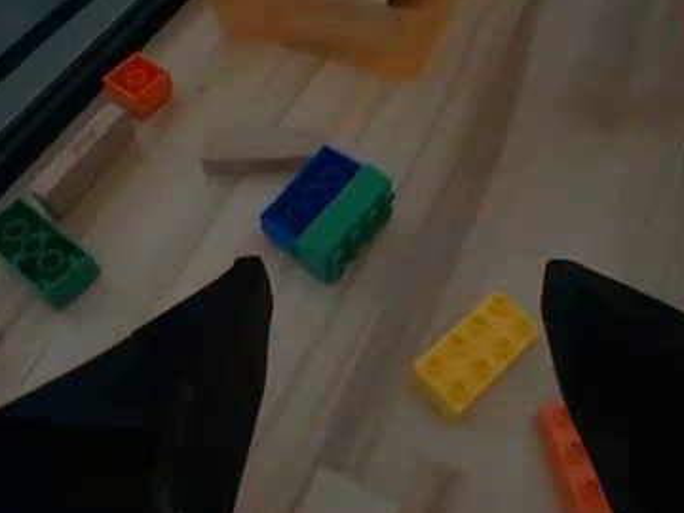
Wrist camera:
Q: Going from the top of the image toward the bottom, which do you get to later: the yellow brick located at (493, 335) or the orange brick located at (137, 82)?
A: the yellow brick
Q: Does a push to the left in the image carry the small blue block located at (331, 168) away from or toward the tan wooden block located at (82, 162)?
A: toward
Q: Starting from the middle of the photo, should the arm slide left or right to touch the yellow brick located at (493, 335)?
A: right
Q: Is the orange brick located at (137, 82) closer to the right or left edge of the photo?
A: left
Q: If someone viewed this photo upside down, would the yellow brick located at (493, 335) look lower than the tan wooden block located at (82, 162) to them?
A: no
Q: In a copy of this image mirrored left-to-right, is the small blue block located at (331, 168) to the left or right of the yellow brick located at (493, 335)?
A: right
